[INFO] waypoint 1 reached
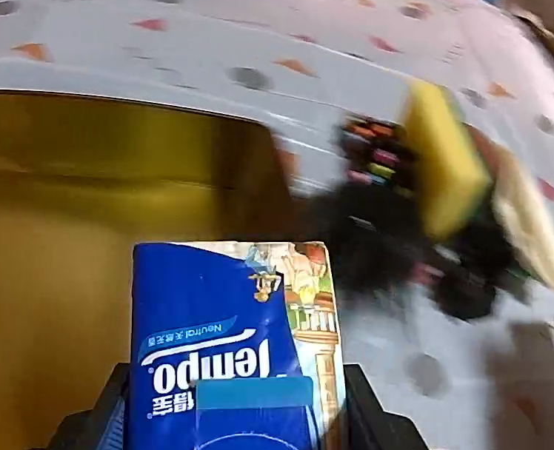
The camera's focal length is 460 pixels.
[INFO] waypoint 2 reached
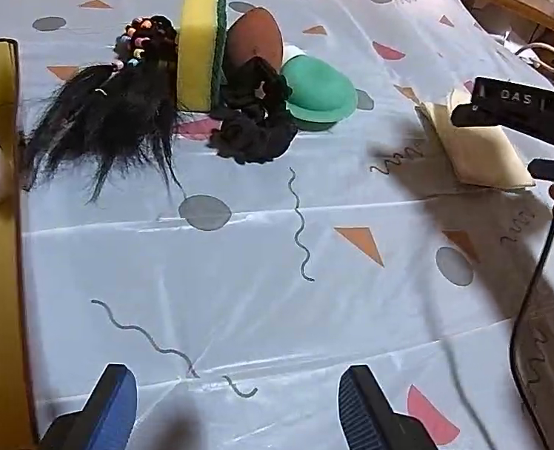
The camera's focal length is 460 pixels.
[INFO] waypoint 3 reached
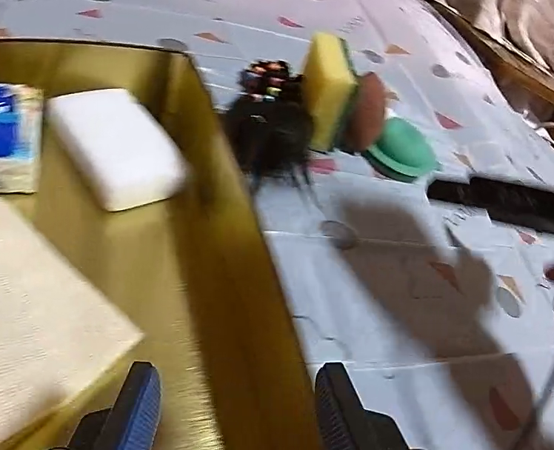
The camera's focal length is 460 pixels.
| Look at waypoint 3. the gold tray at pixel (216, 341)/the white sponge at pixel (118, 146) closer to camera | the gold tray |
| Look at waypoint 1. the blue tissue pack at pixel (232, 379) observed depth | 9.9 centimeters |
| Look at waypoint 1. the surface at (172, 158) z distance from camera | 23.1 centimeters |
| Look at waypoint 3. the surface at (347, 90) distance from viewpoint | 33.0 centimeters |
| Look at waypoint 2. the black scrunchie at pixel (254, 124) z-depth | 28.3 centimeters |
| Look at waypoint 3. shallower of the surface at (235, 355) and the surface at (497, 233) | the surface at (235, 355) |
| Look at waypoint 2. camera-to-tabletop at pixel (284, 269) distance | 24.3 centimeters |
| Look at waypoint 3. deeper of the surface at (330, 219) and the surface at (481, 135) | the surface at (481, 135) |
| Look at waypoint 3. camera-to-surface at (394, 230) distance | 33.8 centimeters |
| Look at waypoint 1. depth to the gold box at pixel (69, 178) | 22.1 centimeters |
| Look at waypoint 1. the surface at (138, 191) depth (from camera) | 23.2 centimeters |
